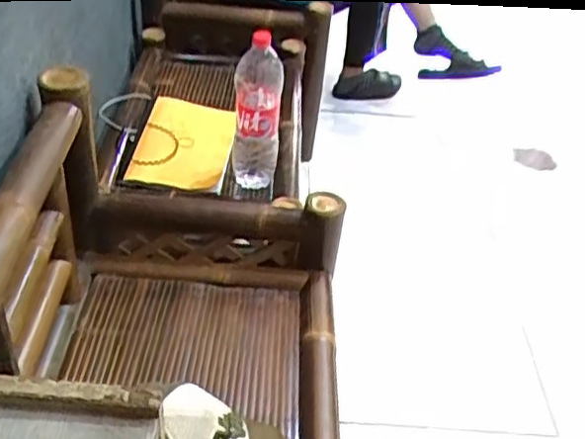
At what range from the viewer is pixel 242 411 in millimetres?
987

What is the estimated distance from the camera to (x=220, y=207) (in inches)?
47.78

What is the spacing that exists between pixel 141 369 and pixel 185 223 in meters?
0.28

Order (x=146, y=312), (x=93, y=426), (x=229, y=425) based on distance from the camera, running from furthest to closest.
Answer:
1. (x=146, y=312)
2. (x=229, y=425)
3. (x=93, y=426)

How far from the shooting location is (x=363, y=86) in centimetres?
238.6

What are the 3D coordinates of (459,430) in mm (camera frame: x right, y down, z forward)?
(345, 436, 1429)

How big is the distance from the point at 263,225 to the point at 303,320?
18.7cm

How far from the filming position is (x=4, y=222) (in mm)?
791

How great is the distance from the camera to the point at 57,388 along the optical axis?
329 millimetres

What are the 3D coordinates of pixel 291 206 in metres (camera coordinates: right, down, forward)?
(-0.003, -0.025, 1.254)

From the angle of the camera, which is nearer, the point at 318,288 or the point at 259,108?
the point at 318,288

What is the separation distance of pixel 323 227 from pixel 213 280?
226 millimetres

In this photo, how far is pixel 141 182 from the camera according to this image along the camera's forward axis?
136.4 cm

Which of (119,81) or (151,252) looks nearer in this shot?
(151,252)

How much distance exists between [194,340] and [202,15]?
122.5 cm

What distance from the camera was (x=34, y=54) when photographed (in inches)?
41.73

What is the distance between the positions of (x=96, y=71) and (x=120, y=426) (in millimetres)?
1468

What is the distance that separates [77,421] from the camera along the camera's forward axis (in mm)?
325

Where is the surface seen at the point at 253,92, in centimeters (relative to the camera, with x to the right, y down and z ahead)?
(-7.5, -24.4, 130.5)

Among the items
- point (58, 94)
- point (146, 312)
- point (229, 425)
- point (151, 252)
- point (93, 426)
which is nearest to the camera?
point (93, 426)

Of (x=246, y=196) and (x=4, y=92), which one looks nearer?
(x=4, y=92)

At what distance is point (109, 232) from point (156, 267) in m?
0.11

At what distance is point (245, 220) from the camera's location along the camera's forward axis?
48.48 inches
